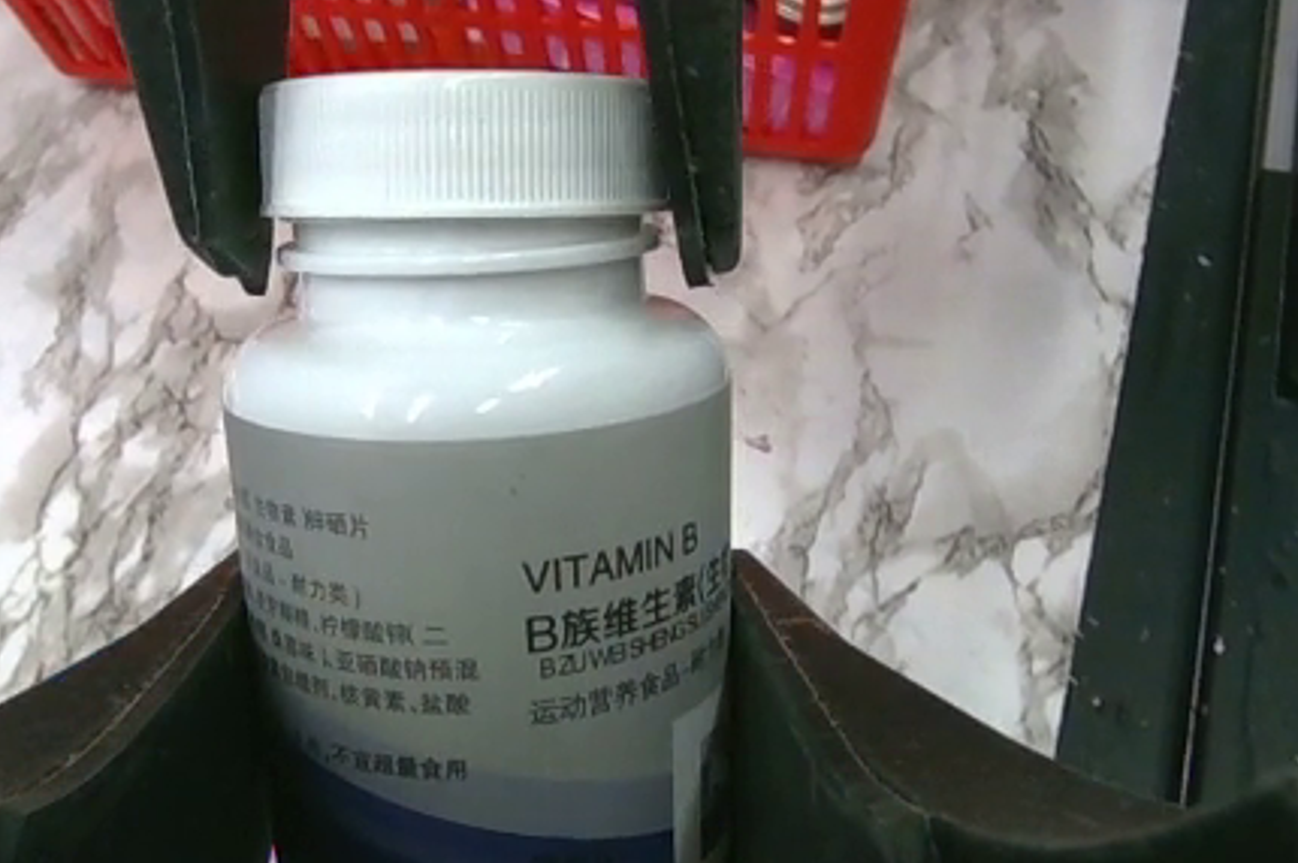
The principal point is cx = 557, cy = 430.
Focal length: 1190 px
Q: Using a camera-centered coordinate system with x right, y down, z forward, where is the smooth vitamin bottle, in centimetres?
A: (-0.6, 0.0, 9.6)
